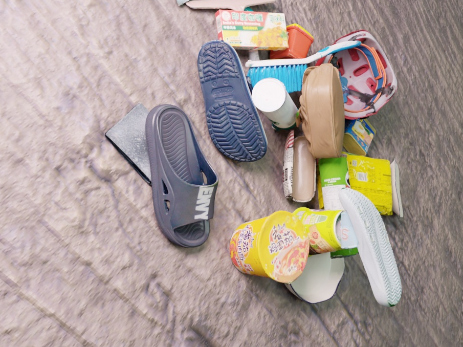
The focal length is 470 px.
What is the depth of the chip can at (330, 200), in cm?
109.1
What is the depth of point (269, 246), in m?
0.891
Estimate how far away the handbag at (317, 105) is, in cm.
102.9
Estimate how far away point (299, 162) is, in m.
1.036
